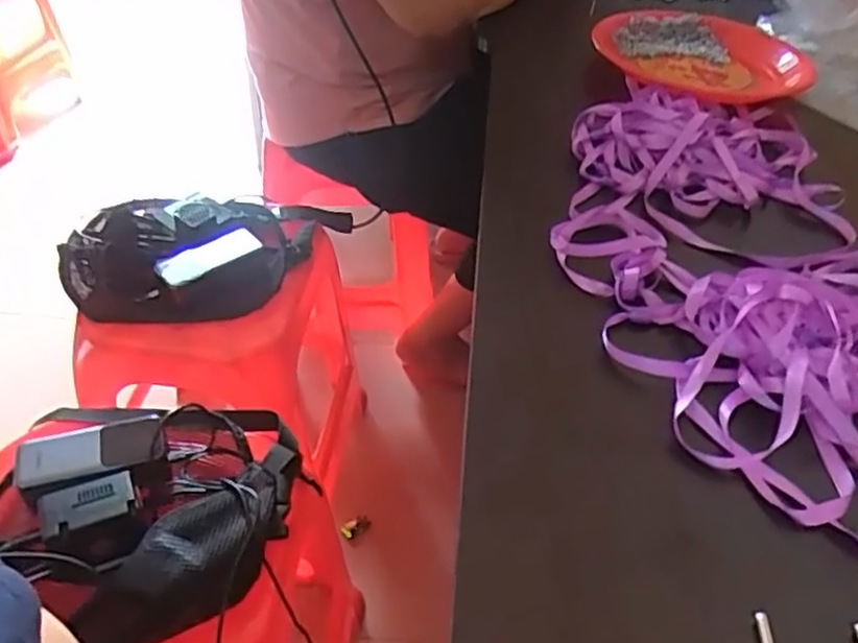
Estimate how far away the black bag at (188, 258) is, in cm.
94.8
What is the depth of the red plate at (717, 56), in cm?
78.6
